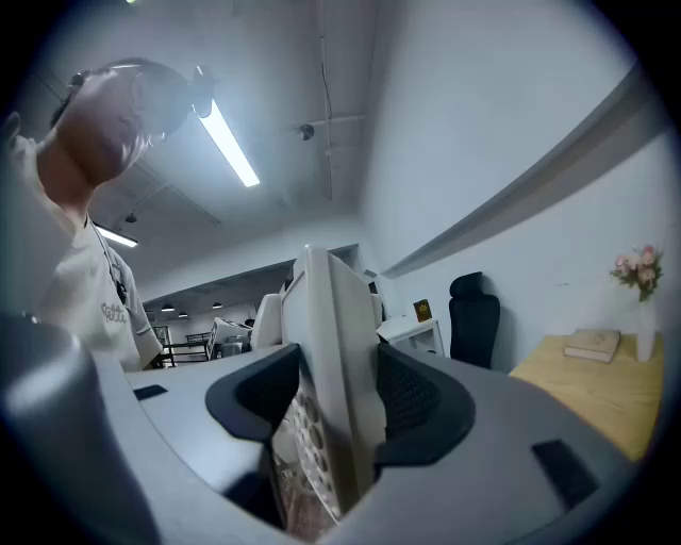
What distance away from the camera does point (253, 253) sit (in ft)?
10.511

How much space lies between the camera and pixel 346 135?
1.792 metres

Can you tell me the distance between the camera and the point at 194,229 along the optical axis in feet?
10.662

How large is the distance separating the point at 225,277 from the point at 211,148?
250.7 cm

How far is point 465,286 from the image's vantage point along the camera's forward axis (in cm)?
97.9

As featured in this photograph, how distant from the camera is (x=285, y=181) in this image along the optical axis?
8.648ft

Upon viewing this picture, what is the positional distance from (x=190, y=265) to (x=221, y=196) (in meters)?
1.940

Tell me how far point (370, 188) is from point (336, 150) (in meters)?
0.758

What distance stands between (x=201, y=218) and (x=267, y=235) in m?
1.833

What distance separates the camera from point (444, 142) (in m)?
0.710

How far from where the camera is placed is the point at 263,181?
2558mm

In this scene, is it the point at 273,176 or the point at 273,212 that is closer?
the point at 273,176

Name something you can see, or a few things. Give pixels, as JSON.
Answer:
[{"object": "telephone", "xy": [330, 362]}]

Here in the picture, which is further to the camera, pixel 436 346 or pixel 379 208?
pixel 379 208

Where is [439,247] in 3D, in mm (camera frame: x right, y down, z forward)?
(929, -201, 1331)

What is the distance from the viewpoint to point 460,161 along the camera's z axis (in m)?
0.663

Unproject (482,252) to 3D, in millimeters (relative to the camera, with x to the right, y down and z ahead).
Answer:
(959, -111, 862)

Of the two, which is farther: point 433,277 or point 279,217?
point 279,217
